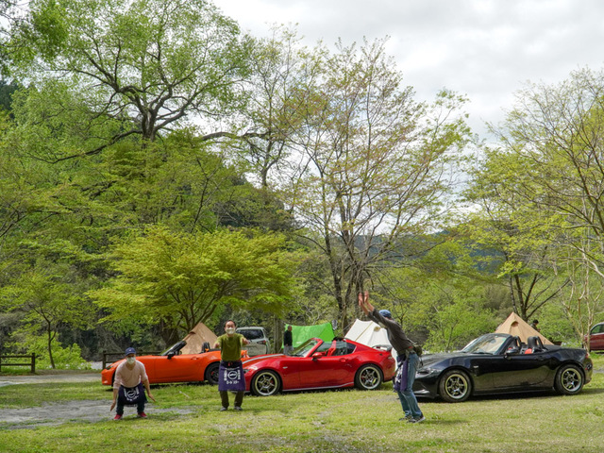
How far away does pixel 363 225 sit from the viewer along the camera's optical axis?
22.8 m

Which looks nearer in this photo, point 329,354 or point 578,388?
point 578,388

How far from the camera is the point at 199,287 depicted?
2124 cm

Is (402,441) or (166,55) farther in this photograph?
(166,55)

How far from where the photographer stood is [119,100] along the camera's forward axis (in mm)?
33300

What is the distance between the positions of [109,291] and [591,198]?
16.5m

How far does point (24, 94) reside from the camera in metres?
33.8

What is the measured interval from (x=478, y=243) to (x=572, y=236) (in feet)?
21.5

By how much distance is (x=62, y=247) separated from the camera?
2611 cm

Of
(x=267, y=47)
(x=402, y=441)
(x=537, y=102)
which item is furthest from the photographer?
(x=267, y=47)

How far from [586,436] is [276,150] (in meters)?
27.3

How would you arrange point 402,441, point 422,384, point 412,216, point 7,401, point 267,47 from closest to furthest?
point 402,441 < point 422,384 < point 7,401 < point 412,216 < point 267,47

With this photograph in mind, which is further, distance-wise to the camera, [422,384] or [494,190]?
[494,190]

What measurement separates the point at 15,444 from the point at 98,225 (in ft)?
81.4

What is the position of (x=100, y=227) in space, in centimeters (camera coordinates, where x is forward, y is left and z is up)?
(2753, 990, -7)

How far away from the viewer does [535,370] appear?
36.9ft

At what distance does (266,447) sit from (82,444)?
228cm

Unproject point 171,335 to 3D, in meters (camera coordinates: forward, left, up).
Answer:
(26.92, 6.28, -5.24)

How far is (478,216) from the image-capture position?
2517cm

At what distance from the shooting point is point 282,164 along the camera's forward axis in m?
31.4

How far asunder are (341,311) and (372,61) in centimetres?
1070

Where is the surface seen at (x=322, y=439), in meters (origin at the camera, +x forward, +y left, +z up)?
(7.05, -0.26, -2.68)

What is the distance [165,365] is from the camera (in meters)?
15.6
